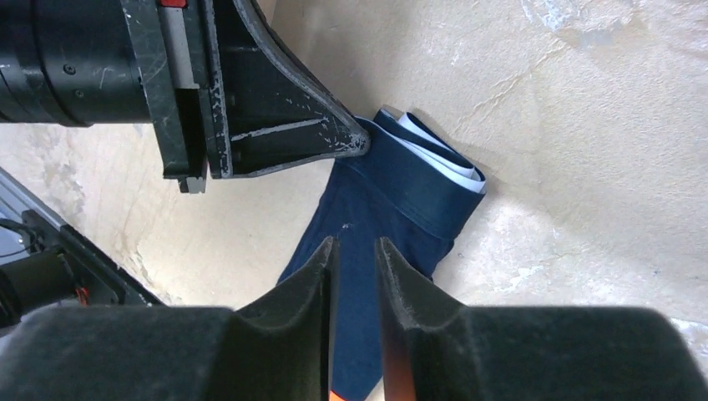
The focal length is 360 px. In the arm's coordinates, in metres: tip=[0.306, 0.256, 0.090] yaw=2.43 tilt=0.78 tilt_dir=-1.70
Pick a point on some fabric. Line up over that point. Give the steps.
Fabric: at (404, 192)
Spot straight below the gripper: (408, 209)
Offset right in the image ≈ -0.004 m
Offset up in the image ≈ 0.009 m
Image right, in the arm's axes = (cos(yaw), sin(yaw)) = (cos(2.43), sin(2.43)) = (-0.757, 0.653)
Image up, in the arm's axes = (-sin(yaw), cos(yaw)) = (-0.653, -0.757)
Move = offset right × image right + offset up × image up = -0.004 × (-0.757, 0.653) + 0.009 × (-0.653, -0.757) = (-0.003, -0.009) m
New position = tip + move = (0.306, 0.256) + (-0.003, -0.009) = (0.303, 0.247) m
Length of the move = √((-0.003)² + (-0.009)²) = 0.009 m
Already lined up (within 0.02 m)? 0.009 < 0.02, so yes
